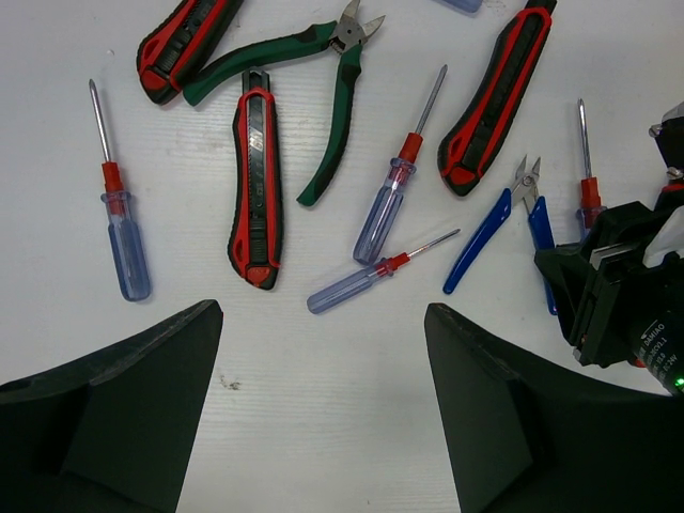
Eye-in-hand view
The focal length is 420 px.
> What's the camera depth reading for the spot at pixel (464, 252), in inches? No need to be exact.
12
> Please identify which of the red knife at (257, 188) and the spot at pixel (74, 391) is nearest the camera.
spot at pixel (74, 391)
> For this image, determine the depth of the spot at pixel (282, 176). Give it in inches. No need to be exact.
12
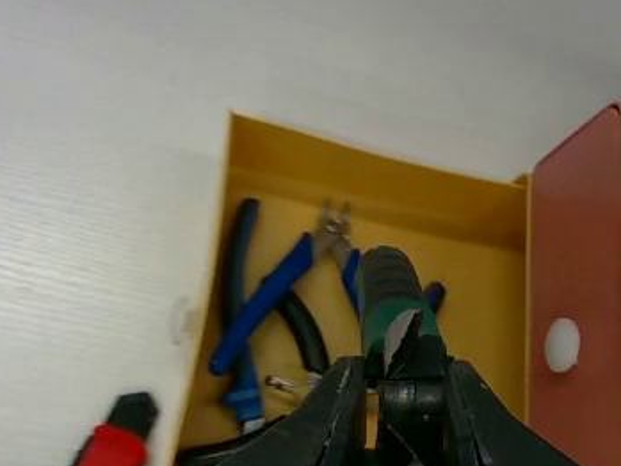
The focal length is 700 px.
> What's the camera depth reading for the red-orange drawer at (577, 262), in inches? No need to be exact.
11
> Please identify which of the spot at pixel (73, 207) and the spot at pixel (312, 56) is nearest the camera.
spot at pixel (73, 207)
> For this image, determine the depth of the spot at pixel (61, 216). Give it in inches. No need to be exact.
14
